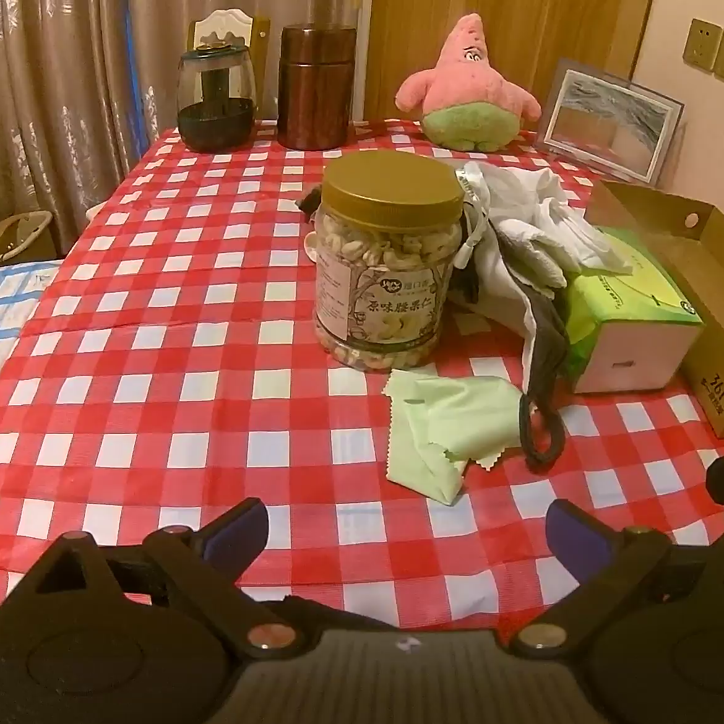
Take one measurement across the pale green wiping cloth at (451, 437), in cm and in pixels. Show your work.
Physical size: about 8.2 cm
Opposite edges: (447, 504), (455, 378)
Size in pixels = sqrt((455 - 447)^2 + (504 - 378)^2) = 126 px
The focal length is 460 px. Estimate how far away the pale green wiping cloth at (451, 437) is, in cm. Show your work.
Distance from the camera = focal length * physical size / size in pixels = 460 * 8.2 / 126 = 29.9 cm
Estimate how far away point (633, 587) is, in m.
0.07
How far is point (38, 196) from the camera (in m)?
1.33
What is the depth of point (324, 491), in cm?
27.0
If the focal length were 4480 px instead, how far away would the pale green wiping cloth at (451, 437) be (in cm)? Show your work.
Distance from the camera = focal length * physical size / size in pixels = 4480 * 8.2 / 126 = 291.6 cm
